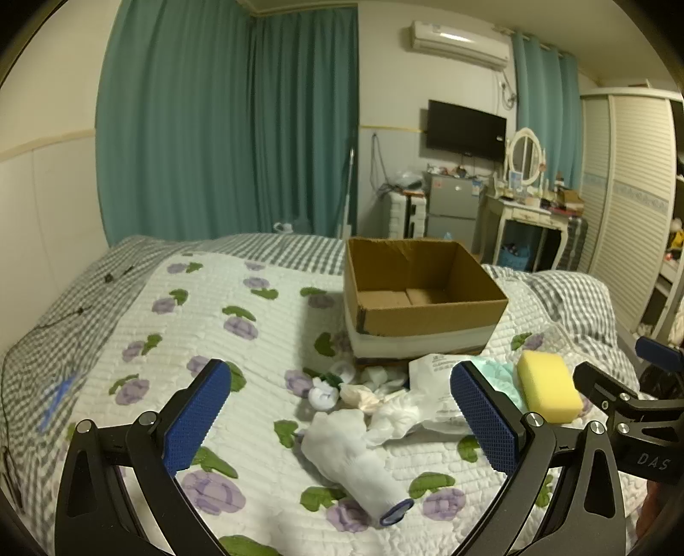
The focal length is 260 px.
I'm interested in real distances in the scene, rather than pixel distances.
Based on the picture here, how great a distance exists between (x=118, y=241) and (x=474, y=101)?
2577 mm

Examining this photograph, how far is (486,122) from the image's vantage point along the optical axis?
161.2 cm

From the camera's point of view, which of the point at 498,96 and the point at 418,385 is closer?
the point at 418,385

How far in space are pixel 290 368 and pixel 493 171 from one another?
7.695ft

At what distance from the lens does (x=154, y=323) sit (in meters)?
0.305

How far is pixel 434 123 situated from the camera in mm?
1704

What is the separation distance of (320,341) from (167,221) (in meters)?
1.194

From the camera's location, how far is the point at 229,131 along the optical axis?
1.557 m

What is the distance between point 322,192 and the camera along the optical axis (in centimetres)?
218.8

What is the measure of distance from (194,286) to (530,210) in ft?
7.084

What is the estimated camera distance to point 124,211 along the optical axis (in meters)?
0.815

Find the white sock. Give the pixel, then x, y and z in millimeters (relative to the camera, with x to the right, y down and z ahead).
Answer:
(354, 461), at (13, 152, 195)

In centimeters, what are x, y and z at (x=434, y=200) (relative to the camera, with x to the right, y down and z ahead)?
(67.5, -61.9, 171.3)

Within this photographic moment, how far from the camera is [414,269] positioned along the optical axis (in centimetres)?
47.8

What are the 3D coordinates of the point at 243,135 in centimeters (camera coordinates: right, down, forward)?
(-77.3, -122.3, 176.3)

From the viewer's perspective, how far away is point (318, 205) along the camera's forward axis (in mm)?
2232

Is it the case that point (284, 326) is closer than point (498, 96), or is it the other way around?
point (284, 326)

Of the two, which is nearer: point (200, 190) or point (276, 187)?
point (200, 190)
